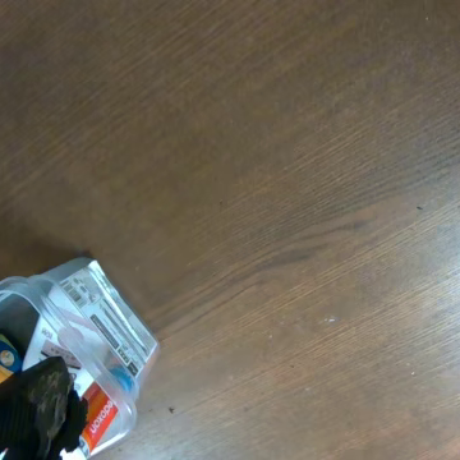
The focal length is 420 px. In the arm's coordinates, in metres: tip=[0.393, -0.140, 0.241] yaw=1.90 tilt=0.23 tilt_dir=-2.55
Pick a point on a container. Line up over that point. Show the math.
Container: at (70, 298)
Spot straight below the gripper: (290, 209)
Offset right in the picture: about -0.156 m
Offset up in the picture: about -0.057 m
Picture right, in the arm's axes = (cos(yaw), sin(yaw)) = (cos(1.90), sin(1.90)) = (-0.323, 0.946)
Picture up, in the arm's axes = (-sin(yaw), cos(yaw)) = (-0.946, -0.323)
Move = offset right * picture right + offset up * picture up = -0.156 * (-0.323, 0.946) + (-0.057) * (-0.946, -0.323) = (0.104, -0.129) m
Goal = tip + move = (0.393, -0.140) + (0.104, -0.129) = (0.497, -0.269) m
Length of the move = sqrt(0.104^2 + (-0.129)^2) = 0.166 m
Lined up already (within 0.02 m)? 0.166 >= 0.02, so no
